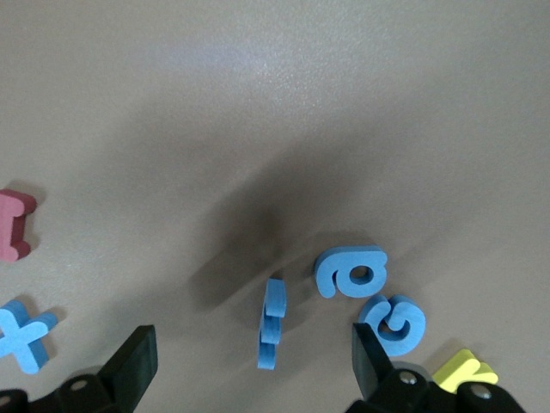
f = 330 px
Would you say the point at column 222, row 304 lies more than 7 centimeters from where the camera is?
yes
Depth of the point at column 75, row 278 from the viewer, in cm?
around 16.3 centimeters
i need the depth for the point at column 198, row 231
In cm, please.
around 15.9 centimeters
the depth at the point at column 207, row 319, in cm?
around 17.0 centimeters
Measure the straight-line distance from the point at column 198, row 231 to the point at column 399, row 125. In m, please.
around 0.104 meters
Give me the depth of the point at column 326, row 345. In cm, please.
around 17.5 centimeters
